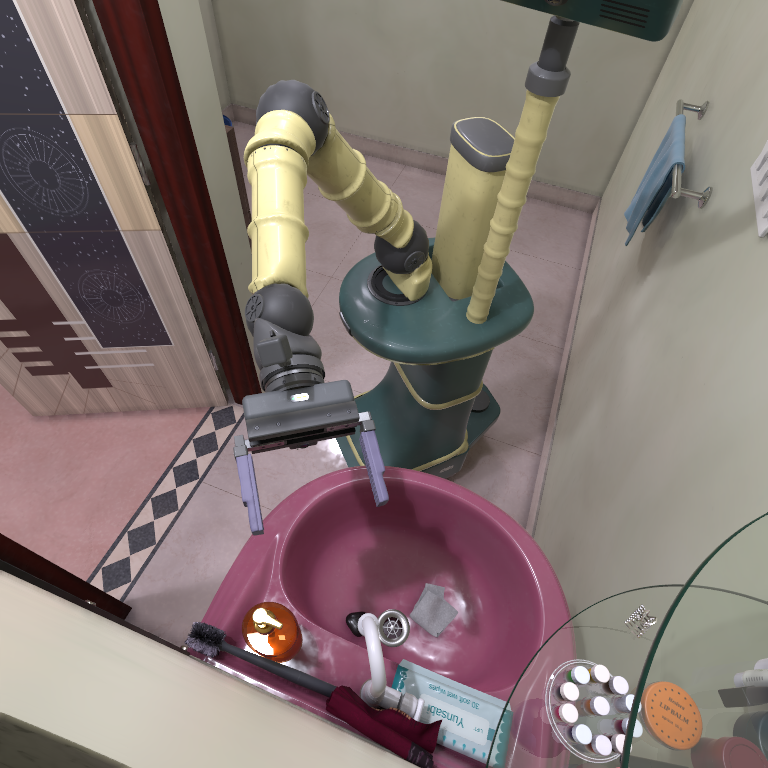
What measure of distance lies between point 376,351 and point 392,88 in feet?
7.857

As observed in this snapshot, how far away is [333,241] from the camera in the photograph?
2647 mm

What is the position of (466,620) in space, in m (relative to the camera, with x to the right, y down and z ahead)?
(0.154, 0.442, 0.912)

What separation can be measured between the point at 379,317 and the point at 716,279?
646 millimetres

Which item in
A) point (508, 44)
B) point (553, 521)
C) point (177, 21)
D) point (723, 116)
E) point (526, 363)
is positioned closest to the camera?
point (177, 21)

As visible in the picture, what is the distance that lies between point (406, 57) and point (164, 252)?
204.2cm

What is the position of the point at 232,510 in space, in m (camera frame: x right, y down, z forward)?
(-0.545, 0.455, 1.754)

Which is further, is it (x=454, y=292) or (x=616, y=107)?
(x=616, y=107)

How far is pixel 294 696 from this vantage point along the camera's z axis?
2.167 feet

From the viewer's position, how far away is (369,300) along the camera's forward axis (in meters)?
1.080

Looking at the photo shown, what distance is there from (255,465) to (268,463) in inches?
1.92

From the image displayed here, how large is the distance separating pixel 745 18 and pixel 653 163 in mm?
387

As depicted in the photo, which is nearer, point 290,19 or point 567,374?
point 567,374

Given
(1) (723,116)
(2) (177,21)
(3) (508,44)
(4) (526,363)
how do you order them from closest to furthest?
1. (2) (177,21)
2. (1) (723,116)
3. (4) (526,363)
4. (3) (508,44)

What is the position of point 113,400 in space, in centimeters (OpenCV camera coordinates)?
(-105.0, 6.4, 189.3)

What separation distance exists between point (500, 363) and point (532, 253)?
32.57 inches

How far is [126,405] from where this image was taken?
192.8 cm

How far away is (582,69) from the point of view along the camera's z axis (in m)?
2.400

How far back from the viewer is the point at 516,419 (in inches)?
80.47

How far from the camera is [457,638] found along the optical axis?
0.897m

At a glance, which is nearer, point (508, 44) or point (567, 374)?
point (567, 374)

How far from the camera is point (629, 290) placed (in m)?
1.503

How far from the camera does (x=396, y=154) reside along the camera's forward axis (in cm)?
308.5
